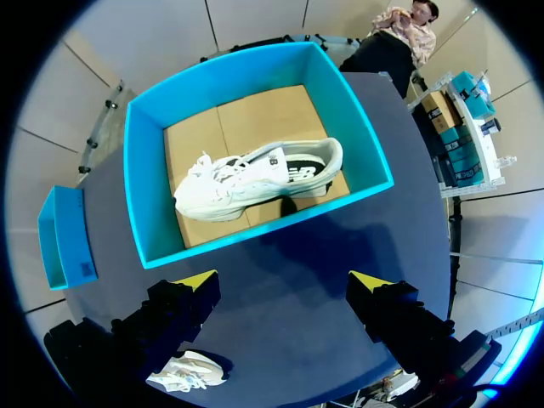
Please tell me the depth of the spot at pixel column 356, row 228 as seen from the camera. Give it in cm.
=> around 35.1 centimetres
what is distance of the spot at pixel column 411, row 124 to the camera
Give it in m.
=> around 0.383 metres
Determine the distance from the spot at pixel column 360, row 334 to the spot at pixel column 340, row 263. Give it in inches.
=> around 8.6 inches
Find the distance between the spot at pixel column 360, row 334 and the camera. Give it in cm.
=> around 33.8 centimetres
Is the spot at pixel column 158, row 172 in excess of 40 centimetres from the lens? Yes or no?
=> no
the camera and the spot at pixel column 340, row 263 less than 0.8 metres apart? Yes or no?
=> yes
